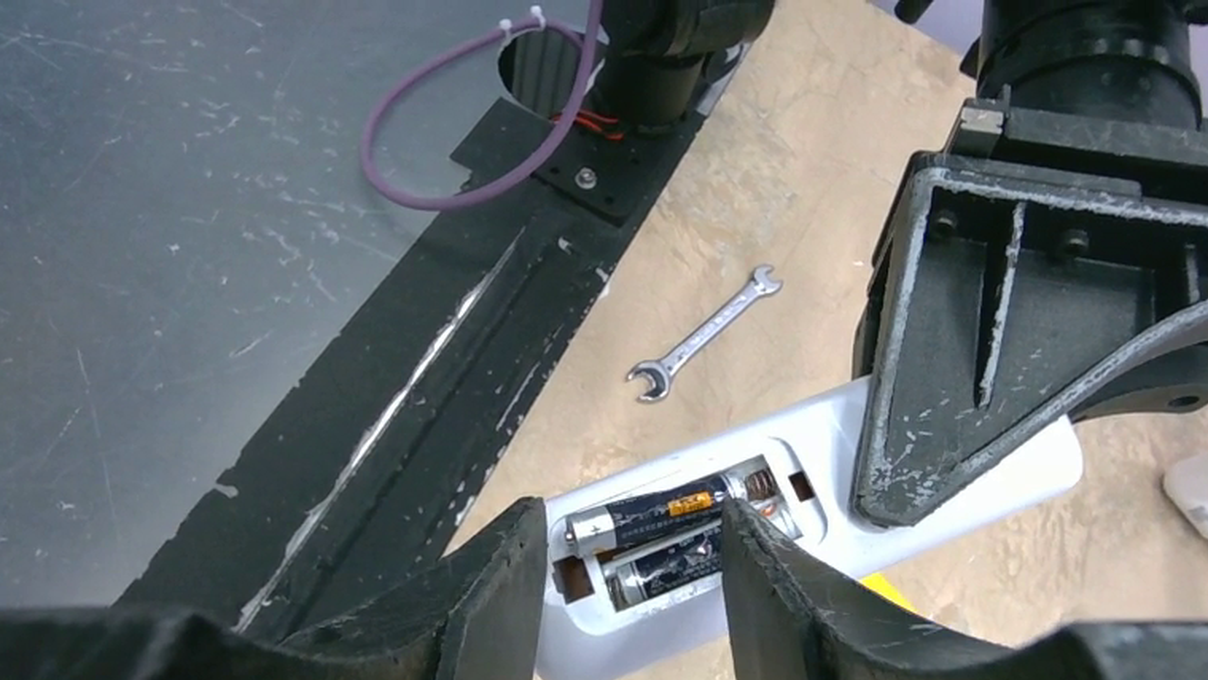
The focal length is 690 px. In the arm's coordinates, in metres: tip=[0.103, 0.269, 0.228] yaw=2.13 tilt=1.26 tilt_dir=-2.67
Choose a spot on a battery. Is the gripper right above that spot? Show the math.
Battery: pixel (632, 521)
Going straight down, the gripper lands at: (627, 521)
Error right in the image: about 0.001 m
Error up in the image: about 0.000 m
Image right, in the arm's axes = (cos(yaw), sin(yaw)) = (cos(2.13), sin(2.13)) = (-0.531, 0.848)
Image up, in the arm's axes = (-sin(yaw), cos(yaw)) = (-0.848, -0.531)
Move = error right * image right + error up * image up = 0.001 * (-0.531, 0.848) + 0.000 * (-0.848, -0.531) = (-0.001, 0.001) m
Goal = tip + move = (0.103, 0.269) + (-0.001, 0.001) = (0.102, 0.270) m
Length of the move = sqrt((-0.001)^2 + 0.001^2) = 0.001 m
Lined up (within 0.02 m)? 0.001 < 0.02, so yes
